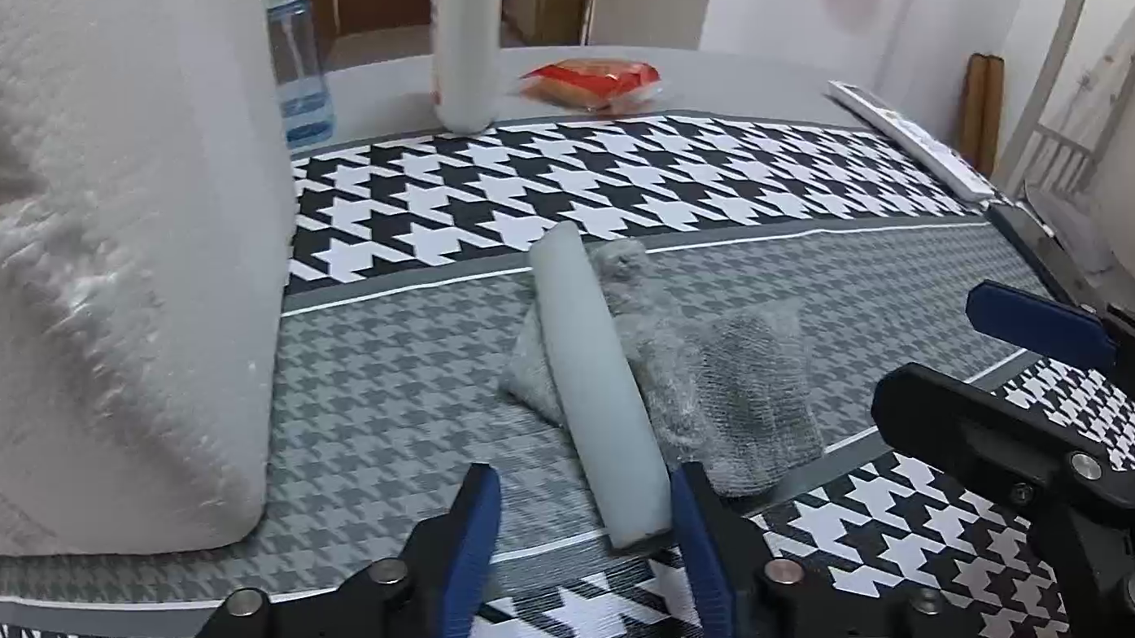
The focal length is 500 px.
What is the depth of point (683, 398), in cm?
13.0
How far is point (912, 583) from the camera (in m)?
0.119
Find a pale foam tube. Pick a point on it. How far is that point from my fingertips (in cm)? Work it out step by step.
Where the fingertips would meet: at (583, 476), depth ≈ 13.1 cm
Pale foam tube: at (600, 398), depth ≈ 13.4 cm
Forward = object depth − fingertip depth = 13.4 − 13.1 = 0.3 cm
Right of the fingertips ≈ 0.5 cm
Down from the fingertips ≈ -2.1 cm
Distance = √(forward² + right² + down²) = √(0.3² + 0.5² + (-2.1)²) = 2.2 cm
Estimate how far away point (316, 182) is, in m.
0.220
